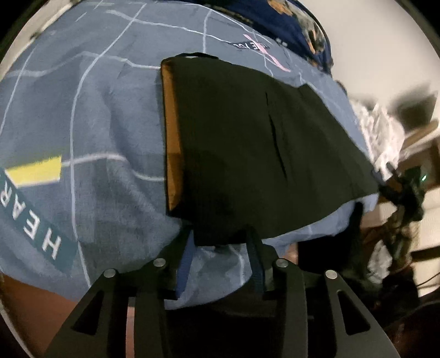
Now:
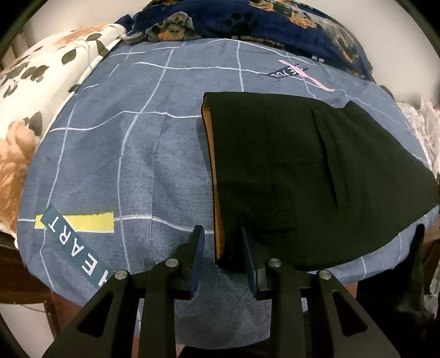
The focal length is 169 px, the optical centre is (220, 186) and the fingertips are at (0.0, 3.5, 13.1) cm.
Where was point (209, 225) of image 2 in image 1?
[160, 172]
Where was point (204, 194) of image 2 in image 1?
[156, 140]
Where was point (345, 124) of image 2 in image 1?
[297, 103]
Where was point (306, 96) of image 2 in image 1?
[263, 70]
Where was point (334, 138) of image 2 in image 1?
[286, 114]
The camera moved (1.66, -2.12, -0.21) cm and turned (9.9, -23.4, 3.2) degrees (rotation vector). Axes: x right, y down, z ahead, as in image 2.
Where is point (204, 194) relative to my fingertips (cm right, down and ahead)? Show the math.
In image 1: (156, 140)
Lens distortion: too large to triangulate
Depth by eye ~ 14.6 cm
Right of the camera = (x - centre x) * depth / focal length = (204 - 220) * 14.6 / 169 = -1.4 cm
Down from the camera = (y - centre y) * depth / focal length = (194 - 186) * 14.6 / 169 = 0.7 cm
From the fingertips = (right, down, depth) - fingertips = (-1.4, 0.7, 14.6) - (0.0, 3.5, 13.1) = (-1.4, -2.8, 1.5) cm
Between the fingers? no
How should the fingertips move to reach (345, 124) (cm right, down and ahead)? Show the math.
In image 1: (297, 103)
Lens distortion: too large to triangulate
Depth by eye ~ 14.8 cm
Right of the camera ~ 14.6 cm
Down from the camera ~ -7.2 cm
From the fingertips = (right, down, depth) - fingertips = (14.6, -7.2, 14.8) - (0.0, 3.5, 13.1) = (14.6, -10.7, 1.7) cm
Between the fingers? no
